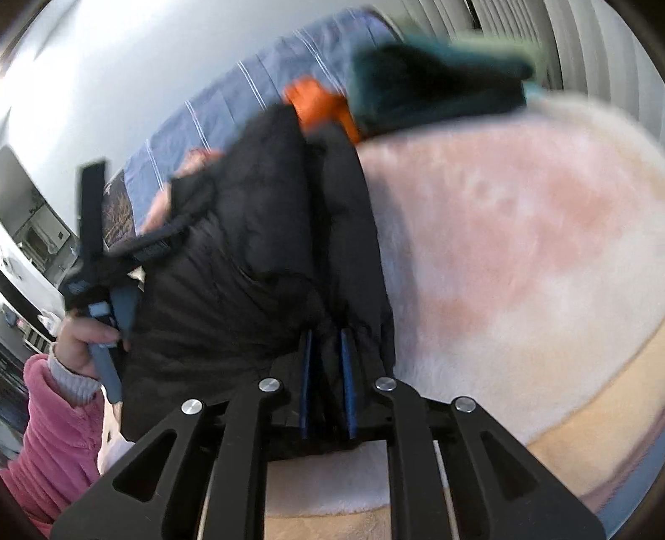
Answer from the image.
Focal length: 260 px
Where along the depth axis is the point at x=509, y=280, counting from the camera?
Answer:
The camera is 4.8 in from the point at x=509, y=280.
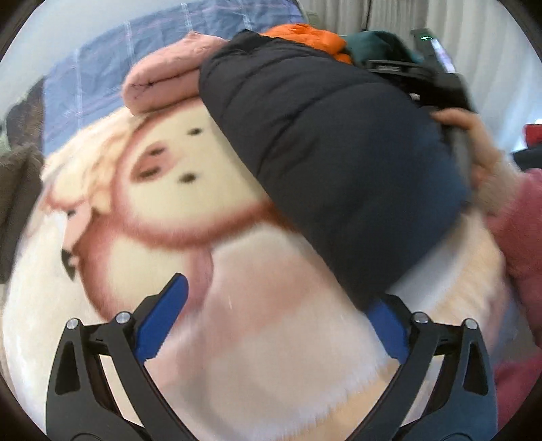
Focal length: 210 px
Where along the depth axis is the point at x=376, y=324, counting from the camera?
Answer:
The camera is 3.3 in from the point at x=376, y=324.
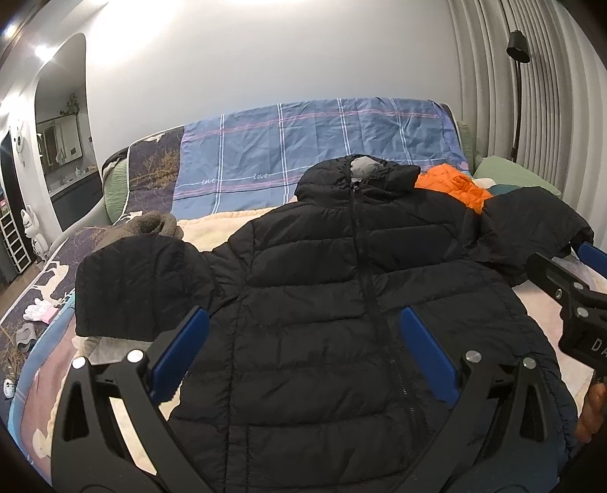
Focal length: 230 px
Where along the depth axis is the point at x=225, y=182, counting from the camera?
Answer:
The camera is 40.1 in from the point at x=225, y=182.
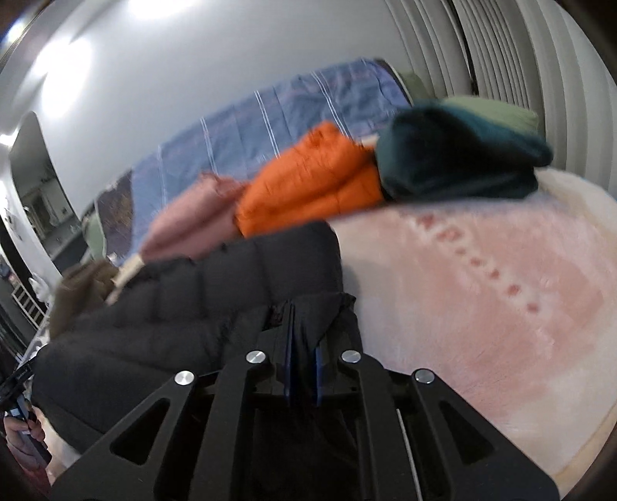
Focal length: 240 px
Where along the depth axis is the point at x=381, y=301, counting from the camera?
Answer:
The camera is 7.3 in from the point at x=381, y=301.
